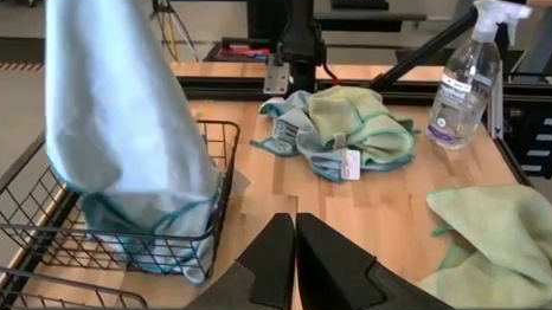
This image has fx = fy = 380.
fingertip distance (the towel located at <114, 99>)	33.4 centimeters.
